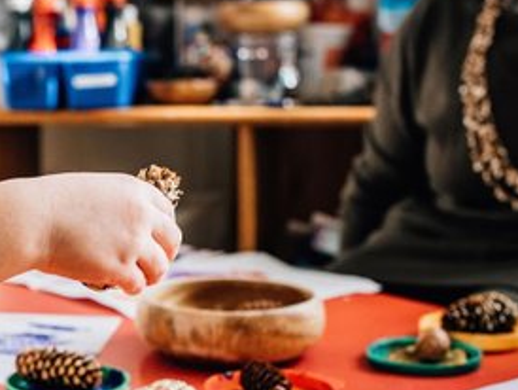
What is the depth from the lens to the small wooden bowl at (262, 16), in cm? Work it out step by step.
Edge pixels: (216, 18), (309, 14)
True size across the line of sight ≈ 19.9 cm
Size in pixels = √((309 - 216)² + (18 - 14)²) = 93 px
Focal length ≈ 1190 px
Distance from the camera = focal length × true size / size in pixels = 1190 × 19.9 / 93 = 254.6 cm
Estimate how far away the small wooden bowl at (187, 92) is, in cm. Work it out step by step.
Edge pixels: (146, 89), (219, 87)
True size across the line of sight ≈ 15.7 cm
Size in pixels = √((219 - 146)² + (89 - 87)²) = 73 px
Distance from the camera = focal length × true size / size in pixels = 1190 × 15.7 / 73 = 255.9 cm
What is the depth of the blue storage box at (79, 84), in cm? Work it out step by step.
Edge pixels: (1, 82), (138, 78)
True size across the line of sight ≈ 28.6 cm
Size in pixels = √((138 - 1)² + (82 - 78)²) = 137 px
Distance from the camera = focal length × true size / size in pixels = 1190 × 28.6 / 137 = 248.4 cm
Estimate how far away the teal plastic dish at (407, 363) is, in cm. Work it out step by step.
Edge pixels: (364, 350), (481, 361)
True size across the line of sight ≈ 10.8 cm
Size in pixels = √((481 - 364)² + (361 - 350)²) = 118 px
Distance from the camera = focal length × true size / size in pixels = 1190 × 10.8 / 118 = 108.9 cm
